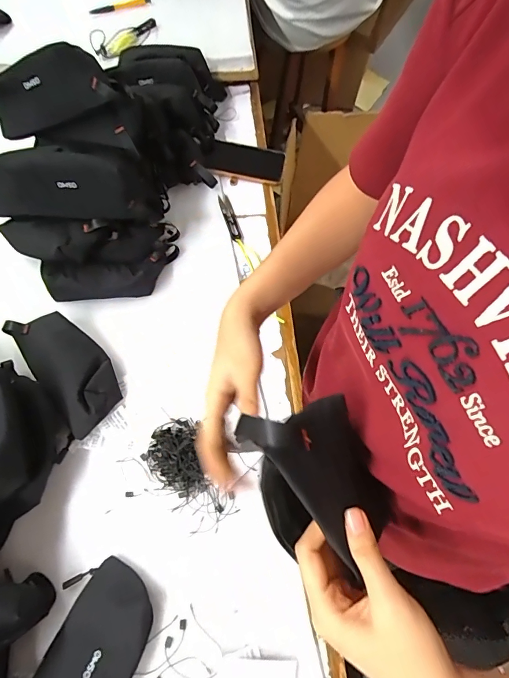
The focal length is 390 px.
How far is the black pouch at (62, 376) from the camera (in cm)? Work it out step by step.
Opposite edges: (8, 321), (85, 437)
True span ≈ 20.3 cm
Apparent span = √((85 − 8)² + (437 − 321)²) = 139 px
Depth = focal length × true span ÷ apparent span = 390 × 20.3 ÷ 139 = 57.0 cm
